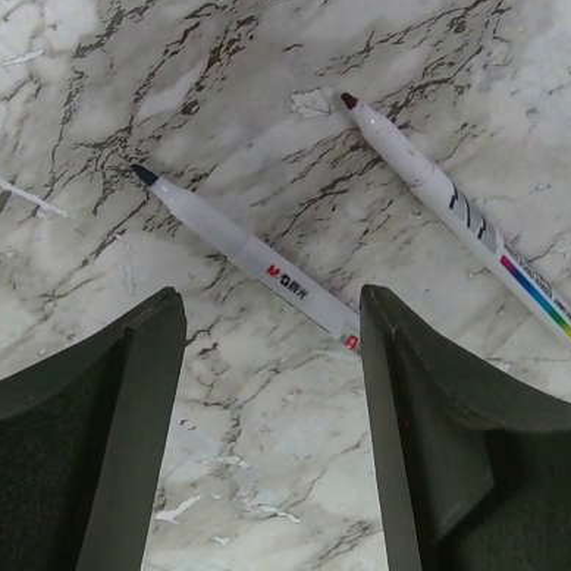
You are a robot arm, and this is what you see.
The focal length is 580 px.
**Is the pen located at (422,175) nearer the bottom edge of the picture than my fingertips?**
no

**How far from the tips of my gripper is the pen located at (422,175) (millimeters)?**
52

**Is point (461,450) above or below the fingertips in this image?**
below

